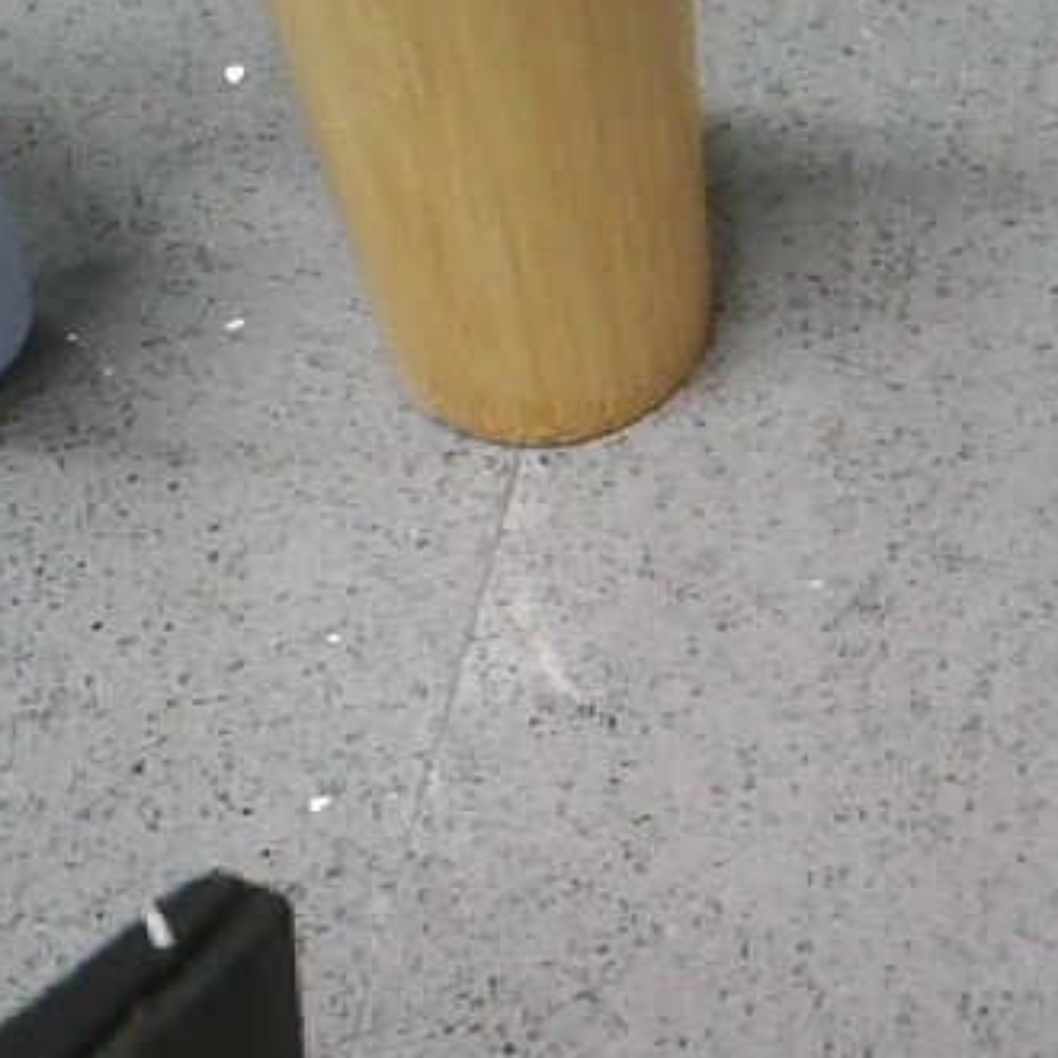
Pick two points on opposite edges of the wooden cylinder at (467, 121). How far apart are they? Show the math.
Real span ~ 7.6 cm
Edges: (314, 132), (697, 107)
Apparent span = sqrt((697 - 314)**2 + (132 - 107)**2) = 384 px
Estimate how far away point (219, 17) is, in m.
0.458
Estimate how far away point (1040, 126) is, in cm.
42.0
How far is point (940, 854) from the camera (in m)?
0.310
